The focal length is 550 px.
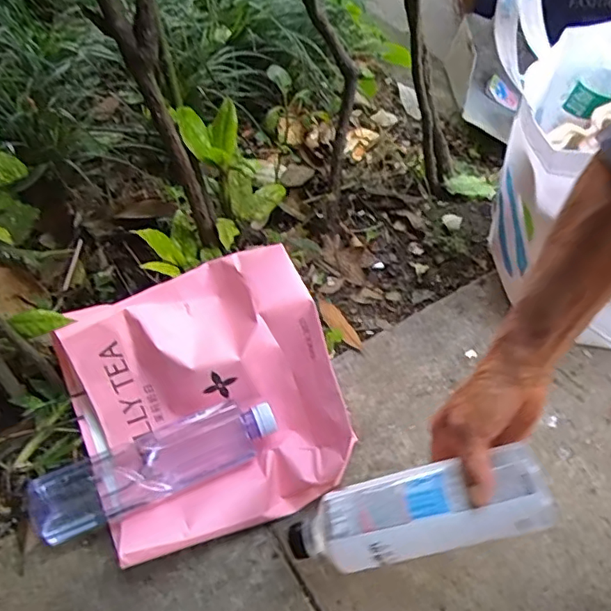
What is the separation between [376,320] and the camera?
70.7 cm

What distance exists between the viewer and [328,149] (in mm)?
868

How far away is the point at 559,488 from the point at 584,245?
0.321 meters

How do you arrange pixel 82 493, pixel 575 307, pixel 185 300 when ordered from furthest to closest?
pixel 185 300
pixel 82 493
pixel 575 307

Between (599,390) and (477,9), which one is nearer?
(599,390)

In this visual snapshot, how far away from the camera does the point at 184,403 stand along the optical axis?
58.1 centimetres

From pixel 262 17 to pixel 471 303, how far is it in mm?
509

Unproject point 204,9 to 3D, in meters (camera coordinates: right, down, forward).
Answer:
(-0.167, -0.492, 0.922)

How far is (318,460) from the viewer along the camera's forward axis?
21.57 inches

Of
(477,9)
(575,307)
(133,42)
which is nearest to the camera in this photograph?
(575,307)

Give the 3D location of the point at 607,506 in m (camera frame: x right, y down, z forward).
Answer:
(0.312, 0.208, 0.573)

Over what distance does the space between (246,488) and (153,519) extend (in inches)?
3.53

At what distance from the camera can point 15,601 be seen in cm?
50.0

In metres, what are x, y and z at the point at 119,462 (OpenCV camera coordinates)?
(-0.182, 0.154, 0.543)

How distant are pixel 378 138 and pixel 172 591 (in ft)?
2.339

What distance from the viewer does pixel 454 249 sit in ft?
2.586

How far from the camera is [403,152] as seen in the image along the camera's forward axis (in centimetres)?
89.6

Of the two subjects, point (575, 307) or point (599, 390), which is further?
point (599, 390)

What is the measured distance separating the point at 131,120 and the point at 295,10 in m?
0.298

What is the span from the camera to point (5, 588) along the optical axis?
0.506 m

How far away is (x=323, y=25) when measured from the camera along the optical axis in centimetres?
64.0

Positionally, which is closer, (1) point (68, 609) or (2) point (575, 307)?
(2) point (575, 307)

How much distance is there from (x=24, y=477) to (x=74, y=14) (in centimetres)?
73.5
